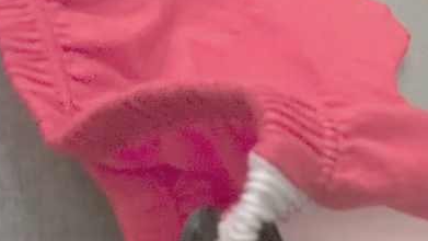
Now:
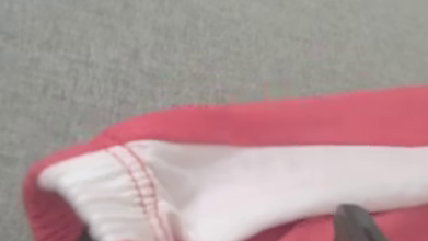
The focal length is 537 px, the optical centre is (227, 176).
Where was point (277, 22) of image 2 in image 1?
out of view
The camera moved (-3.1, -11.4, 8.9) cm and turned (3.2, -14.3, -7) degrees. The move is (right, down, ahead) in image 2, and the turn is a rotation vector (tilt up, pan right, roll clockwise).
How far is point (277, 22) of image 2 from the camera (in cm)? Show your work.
In image 1: out of view, so can't triangulate
Estimated depth: about 21.1 cm
